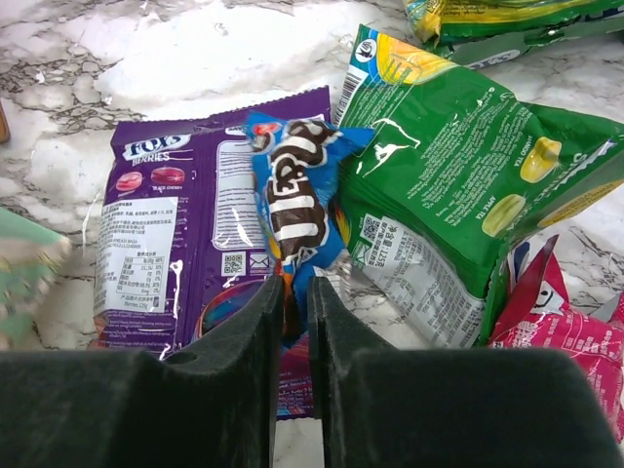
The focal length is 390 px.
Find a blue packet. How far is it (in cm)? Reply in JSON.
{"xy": [297, 195], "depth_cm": 15.7}
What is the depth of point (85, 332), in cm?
21.3
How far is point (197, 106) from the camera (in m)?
0.242
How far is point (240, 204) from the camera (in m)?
0.193
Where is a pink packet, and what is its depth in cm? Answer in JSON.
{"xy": [565, 328], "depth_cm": 15.5}
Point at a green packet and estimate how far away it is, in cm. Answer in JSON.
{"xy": [458, 185], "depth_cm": 15.4}
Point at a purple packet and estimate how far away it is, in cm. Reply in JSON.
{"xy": [180, 223], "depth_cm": 19.2}
